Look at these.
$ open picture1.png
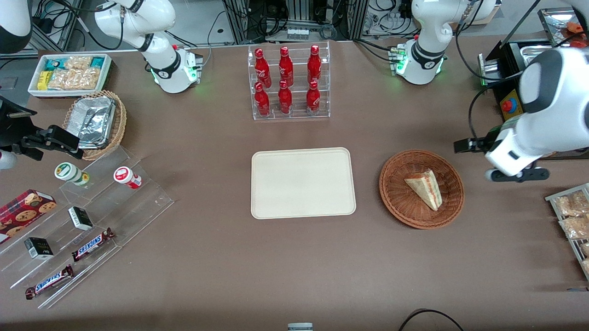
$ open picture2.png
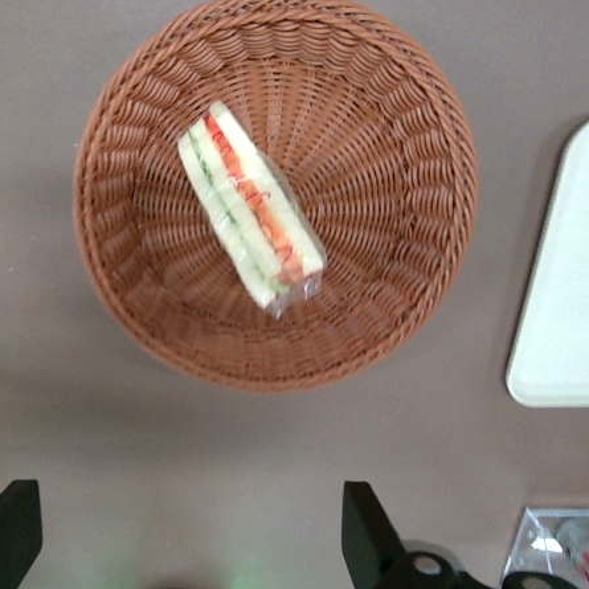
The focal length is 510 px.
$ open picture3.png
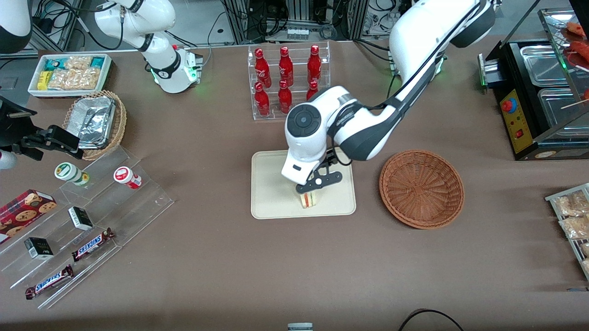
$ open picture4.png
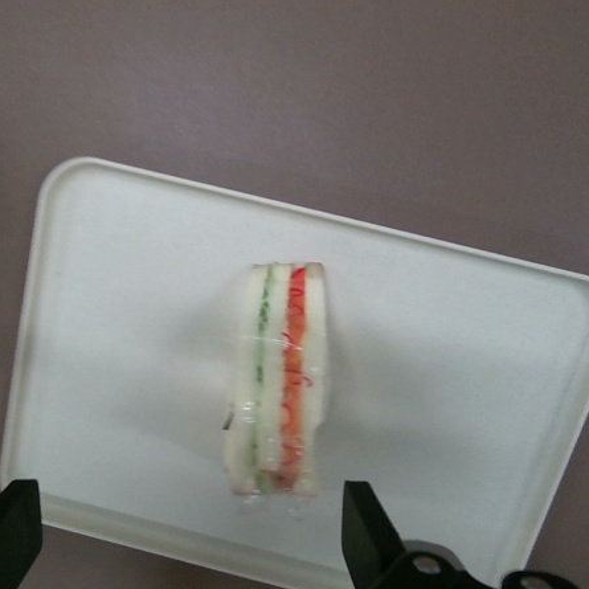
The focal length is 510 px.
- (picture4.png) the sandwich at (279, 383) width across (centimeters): 5.4
